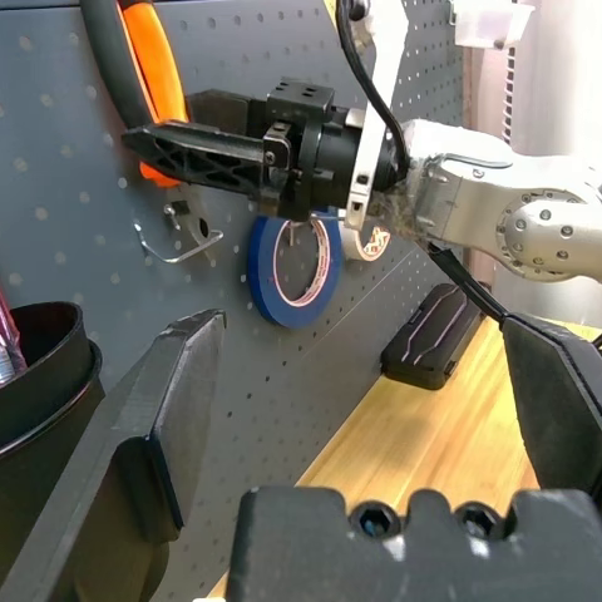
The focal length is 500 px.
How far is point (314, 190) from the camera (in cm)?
25.5
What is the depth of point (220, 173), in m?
0.247
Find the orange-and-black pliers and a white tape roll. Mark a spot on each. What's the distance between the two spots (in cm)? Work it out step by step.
Orange-and-black pliers: at (126, 31), depth ≈ 26.2 cm
White tape roll: at (358, 251), depth ≈ 46.4 cm
Difference in the image plane ≈ 16.6 cm
Depth difference = 46.4 - 26.2 = 20.2 cm
Straight-line distance = √(difference in the image plane² + depth difference²) = √(16.6² + 20.2²) = 26.1 cm
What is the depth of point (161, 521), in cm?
9.2
